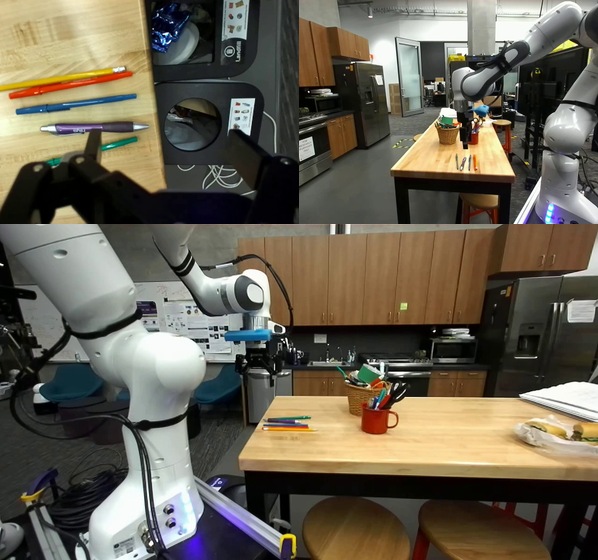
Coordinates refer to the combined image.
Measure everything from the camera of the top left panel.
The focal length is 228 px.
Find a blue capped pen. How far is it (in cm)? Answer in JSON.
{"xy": [79, 102], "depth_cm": 28.4}
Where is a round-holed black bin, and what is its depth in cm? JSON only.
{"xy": [203, 157], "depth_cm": 86.2}
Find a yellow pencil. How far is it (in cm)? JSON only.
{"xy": [57, 79], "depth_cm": 27.7}
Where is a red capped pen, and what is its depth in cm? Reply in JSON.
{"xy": [79, 83], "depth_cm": 27.8}
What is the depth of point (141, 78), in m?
0.28
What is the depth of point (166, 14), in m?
0.72
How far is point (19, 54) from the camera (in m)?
0.27
